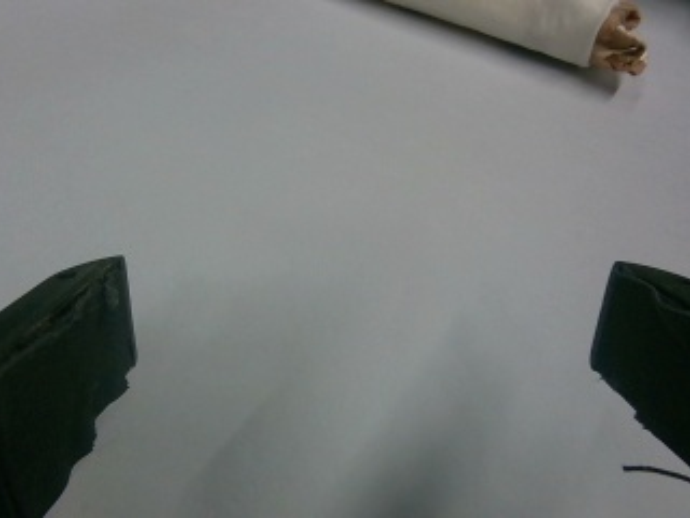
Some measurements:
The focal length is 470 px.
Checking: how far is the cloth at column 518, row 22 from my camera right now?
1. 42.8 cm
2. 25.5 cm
2
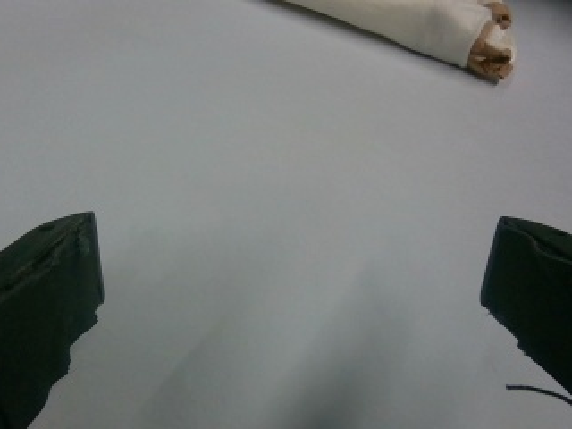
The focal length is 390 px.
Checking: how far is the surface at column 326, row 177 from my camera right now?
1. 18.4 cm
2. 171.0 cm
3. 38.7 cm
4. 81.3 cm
1
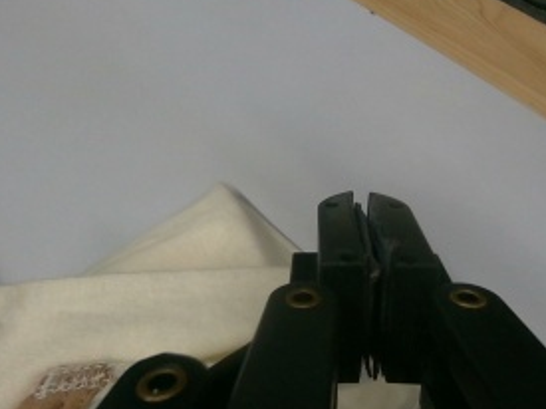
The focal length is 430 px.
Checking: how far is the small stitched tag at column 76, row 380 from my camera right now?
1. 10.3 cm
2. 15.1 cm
2
